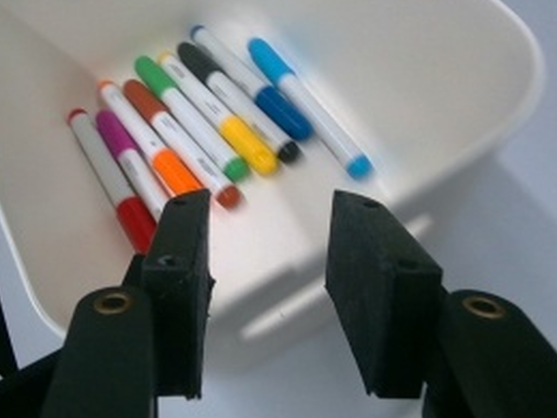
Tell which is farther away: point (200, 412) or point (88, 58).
point (88, 58)
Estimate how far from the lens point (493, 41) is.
166 mm
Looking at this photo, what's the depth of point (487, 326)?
67 mm
